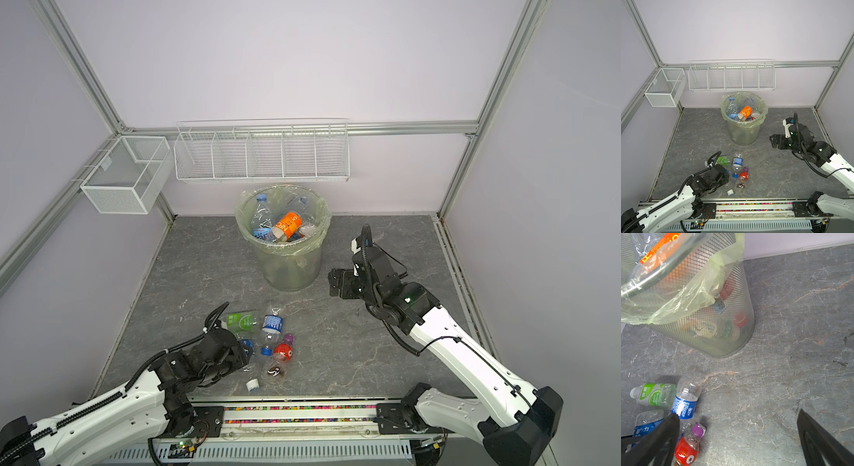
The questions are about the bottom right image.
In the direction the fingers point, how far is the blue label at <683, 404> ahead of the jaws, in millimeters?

Approximately 165 mm.

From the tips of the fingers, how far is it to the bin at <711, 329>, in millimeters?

Approximately 189 mm.

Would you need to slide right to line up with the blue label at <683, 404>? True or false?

False.

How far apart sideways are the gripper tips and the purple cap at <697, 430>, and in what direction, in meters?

0.094 m left.

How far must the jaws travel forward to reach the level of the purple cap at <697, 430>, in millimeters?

Approximately 133 mm.

